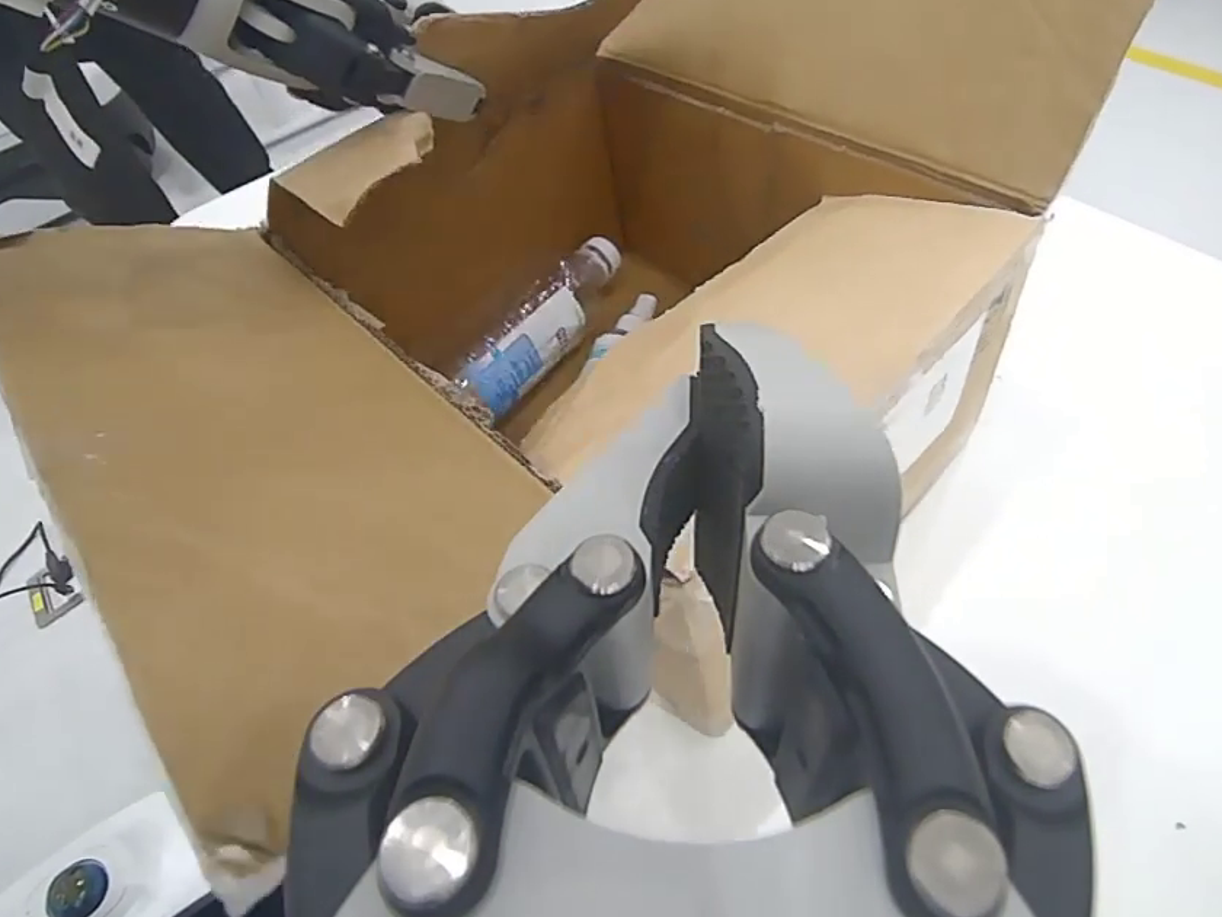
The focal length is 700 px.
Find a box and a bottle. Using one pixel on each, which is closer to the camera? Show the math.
Box: at (822, 111), depth ≈ 36.0 cm
Bottle: at (543, 325), depth ≈ 45.0 cm
Depths: 36.0 < 45.0
Answer: box
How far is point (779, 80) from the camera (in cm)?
37.7
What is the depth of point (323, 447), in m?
0.226
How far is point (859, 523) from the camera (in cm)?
9.7
